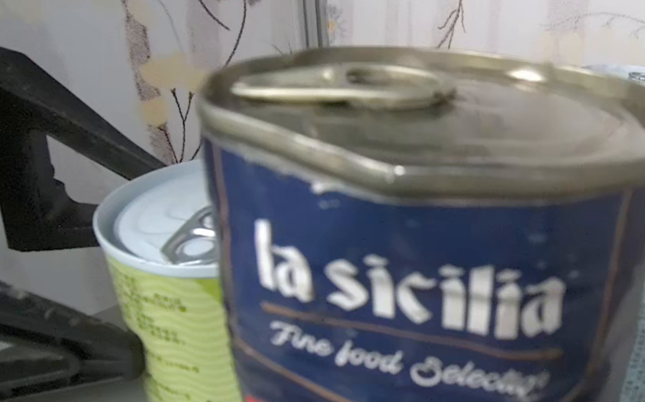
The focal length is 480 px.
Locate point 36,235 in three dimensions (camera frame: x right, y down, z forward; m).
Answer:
(-0.101, 0.014, 0.220)

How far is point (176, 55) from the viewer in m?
0.776

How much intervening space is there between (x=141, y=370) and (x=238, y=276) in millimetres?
96

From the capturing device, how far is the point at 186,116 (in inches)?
31.72

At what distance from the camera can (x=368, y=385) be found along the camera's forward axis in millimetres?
63

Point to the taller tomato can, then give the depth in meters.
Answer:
[429, 318], 0.054 meters

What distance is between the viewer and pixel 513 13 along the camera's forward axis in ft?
1.941

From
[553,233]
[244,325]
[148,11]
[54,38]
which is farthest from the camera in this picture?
[148,11]

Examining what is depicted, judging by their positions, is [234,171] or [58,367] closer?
[234,171]

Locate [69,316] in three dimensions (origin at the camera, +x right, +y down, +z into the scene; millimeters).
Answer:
(-60, 28, 143)

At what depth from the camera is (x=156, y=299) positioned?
13.3 cm

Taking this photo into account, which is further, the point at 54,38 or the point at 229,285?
the point at 54,38

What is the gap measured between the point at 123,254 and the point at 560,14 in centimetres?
56.7

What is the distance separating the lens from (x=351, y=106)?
0.067 metres

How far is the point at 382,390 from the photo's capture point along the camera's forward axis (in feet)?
0.204

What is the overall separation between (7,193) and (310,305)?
18.6 cm

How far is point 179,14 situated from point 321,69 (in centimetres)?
73.2

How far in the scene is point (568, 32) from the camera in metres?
0.538
